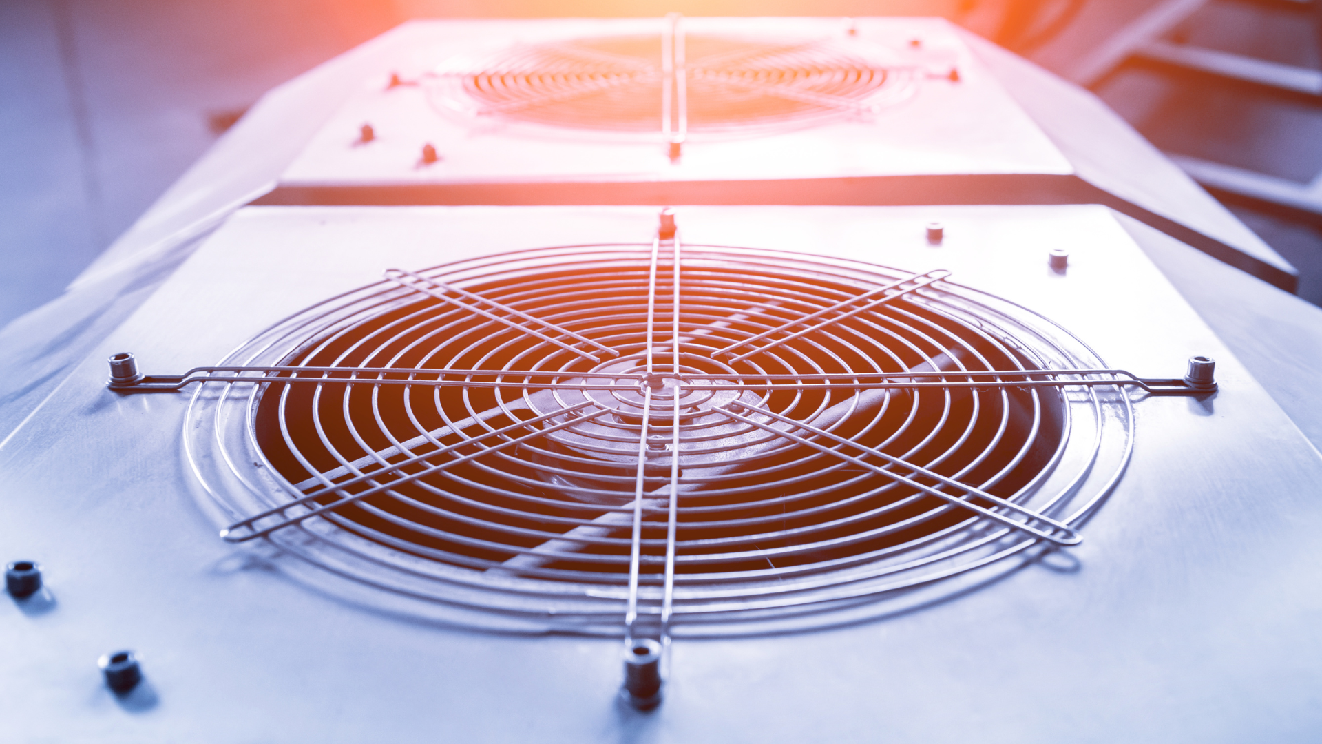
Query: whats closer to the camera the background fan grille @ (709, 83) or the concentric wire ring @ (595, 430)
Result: The concentric wire ring
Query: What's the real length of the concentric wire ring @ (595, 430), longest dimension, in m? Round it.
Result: 0.55 meters
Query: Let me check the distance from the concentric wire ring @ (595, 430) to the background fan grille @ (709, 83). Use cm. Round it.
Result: 54 centimeters
